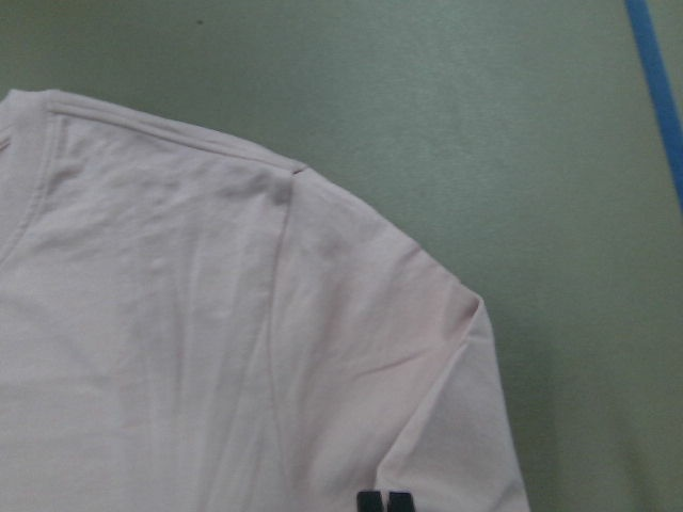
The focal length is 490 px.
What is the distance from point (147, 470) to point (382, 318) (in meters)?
0.115

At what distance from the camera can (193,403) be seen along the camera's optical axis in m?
0.208

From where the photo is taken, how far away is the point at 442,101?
236mm

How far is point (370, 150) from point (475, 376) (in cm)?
11.2

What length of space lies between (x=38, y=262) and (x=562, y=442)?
0.241m

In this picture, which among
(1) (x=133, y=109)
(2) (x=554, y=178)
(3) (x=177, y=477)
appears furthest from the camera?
(1) (x=133, y=109)

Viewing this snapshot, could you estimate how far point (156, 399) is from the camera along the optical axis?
0.209 meters

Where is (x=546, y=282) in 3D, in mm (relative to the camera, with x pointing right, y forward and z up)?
(88, 212, -12)

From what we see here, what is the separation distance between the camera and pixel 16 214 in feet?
0.769

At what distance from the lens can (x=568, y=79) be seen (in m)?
0.234

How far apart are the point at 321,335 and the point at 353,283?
1.04 inches

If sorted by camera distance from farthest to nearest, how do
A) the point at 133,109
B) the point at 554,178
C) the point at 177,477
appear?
the point at 133,109 > the point at 554,178 > the point at 177,477

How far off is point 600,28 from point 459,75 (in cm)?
7.3

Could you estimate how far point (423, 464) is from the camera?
17.5cm

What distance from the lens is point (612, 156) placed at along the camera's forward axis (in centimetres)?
22.4

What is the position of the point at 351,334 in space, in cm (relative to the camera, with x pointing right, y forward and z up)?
(0.4, 20.8, -3.4)

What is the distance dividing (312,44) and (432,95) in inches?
2.62

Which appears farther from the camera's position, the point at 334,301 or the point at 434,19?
the point at 434,19

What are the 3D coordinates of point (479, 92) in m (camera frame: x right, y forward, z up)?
(0.065, 0.236, 0.078)

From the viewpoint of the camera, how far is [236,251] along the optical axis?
223mm

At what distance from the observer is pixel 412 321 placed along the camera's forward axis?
0.209 meters

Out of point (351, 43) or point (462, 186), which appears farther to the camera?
point (351, 43)

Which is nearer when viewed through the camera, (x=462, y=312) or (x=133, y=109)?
(x=462, y=312)
